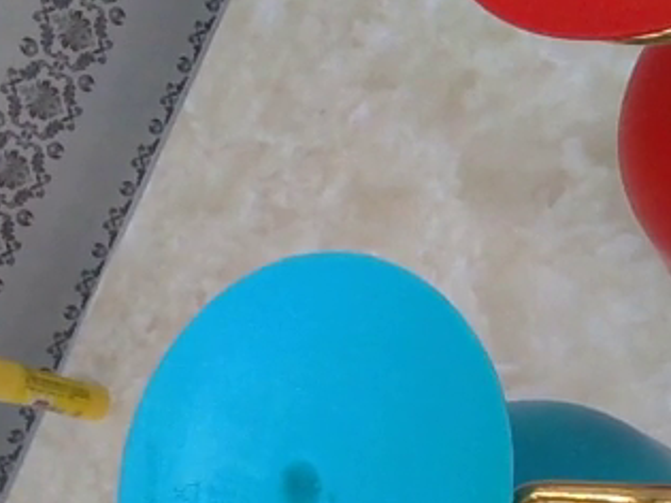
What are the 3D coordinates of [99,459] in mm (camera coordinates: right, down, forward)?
(-173, 152, 597)

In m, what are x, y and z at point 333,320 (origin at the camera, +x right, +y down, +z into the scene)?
(0.000, 0.011, 0.138)

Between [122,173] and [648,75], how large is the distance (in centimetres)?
58.5

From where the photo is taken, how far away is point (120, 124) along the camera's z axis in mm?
725

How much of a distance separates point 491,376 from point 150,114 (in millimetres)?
667

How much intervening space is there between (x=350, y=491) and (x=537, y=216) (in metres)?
0.365

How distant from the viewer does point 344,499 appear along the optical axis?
4.90 inches

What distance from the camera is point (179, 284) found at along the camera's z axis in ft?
2.001

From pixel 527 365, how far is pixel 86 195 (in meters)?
0.430

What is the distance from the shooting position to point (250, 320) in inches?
5.77

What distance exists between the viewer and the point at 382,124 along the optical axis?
554 mm

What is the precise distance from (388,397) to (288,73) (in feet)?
1.695

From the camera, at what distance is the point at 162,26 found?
73.2cm

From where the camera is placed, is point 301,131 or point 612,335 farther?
point 301,131

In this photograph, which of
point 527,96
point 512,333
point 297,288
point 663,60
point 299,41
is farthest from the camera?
point 299,41

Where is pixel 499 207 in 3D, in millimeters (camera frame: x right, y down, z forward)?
(93, -24, 484)

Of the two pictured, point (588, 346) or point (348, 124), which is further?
point (348, 124)

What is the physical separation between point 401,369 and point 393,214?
400 mm

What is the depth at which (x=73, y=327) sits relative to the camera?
0.738 metres

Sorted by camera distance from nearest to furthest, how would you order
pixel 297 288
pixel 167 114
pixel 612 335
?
pixel 297 288, pixel 612 335, pixel 167 114

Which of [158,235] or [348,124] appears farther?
[158,235]

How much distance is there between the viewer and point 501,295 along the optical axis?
0.464 m

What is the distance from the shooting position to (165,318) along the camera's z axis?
607 millimetres
